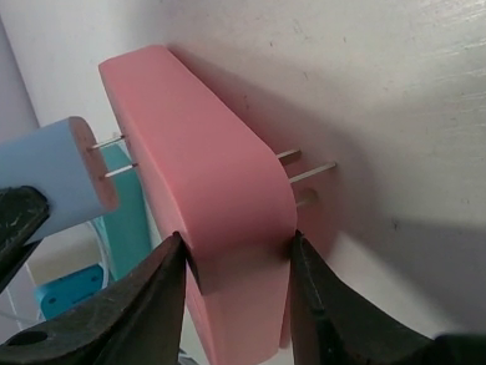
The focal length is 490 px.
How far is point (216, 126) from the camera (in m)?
0.15
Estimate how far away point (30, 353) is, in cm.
6.5
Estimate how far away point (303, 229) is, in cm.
17.5
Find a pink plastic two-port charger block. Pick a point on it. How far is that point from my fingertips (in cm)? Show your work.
Where the fingertips would meet: pixel (238, 250), depth ≈ 14.9 cm
Pink plastic two-port charger block: pixel (216, 186), depth ≈ 12.8 cm
Ahead = object depth − fingertip depth = 12.8 − 14.9 = -2.1 cm
Right of the fingertips ≈ -0.5 cm
Down from the fingertips ≈ -1.9 cm
Straight-line distance = √(ahead² + right² + down²) = √((-2.1)² + (-0.5)² + (-1.9)²) = 2.9 cm
